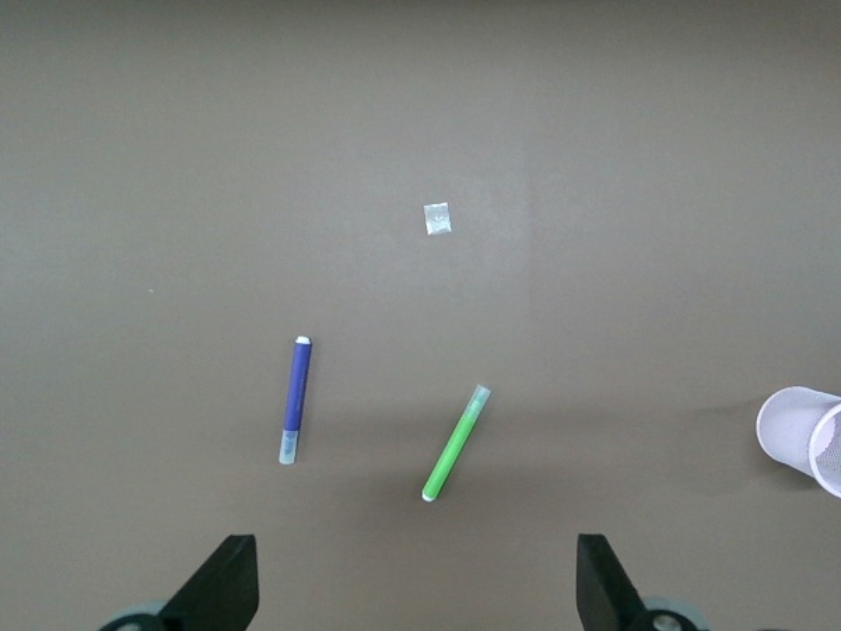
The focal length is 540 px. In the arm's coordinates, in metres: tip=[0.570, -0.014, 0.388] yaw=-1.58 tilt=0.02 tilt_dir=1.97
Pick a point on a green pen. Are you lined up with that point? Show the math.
Green pen: pixel (477, 402)
Spot straight below the gripper: (450, 365)
Offset right in the picture ≈ 0.027 m
Offset up in the picture ≈ -0.037 m
Picture right, in the arm's axes = (cos(yaw), sin(yaw)) = (cos(-1.58), sin(-1.58)) = (-0.009, -1.000)
Picture up, in the arm's axes = (-sin(yaw), cos(yaw)) = (1.000, -0.009)
Move = offset right × picture right + offset up × picture up = 0.027 × (-0.009, -1.000) + (-0.037) × (1.000, -0.009) = (-0.037, -0.027) m
Target = tip + move = (0.570, -0.014) + (-0.037, -0.027) = (0.533, -0.041) m
Length of the move = √((-0.037)² + (-0.027)²) = 0.046 m
Lined up (within 0.02 m)? 0.046 ≥ 0.02, so no
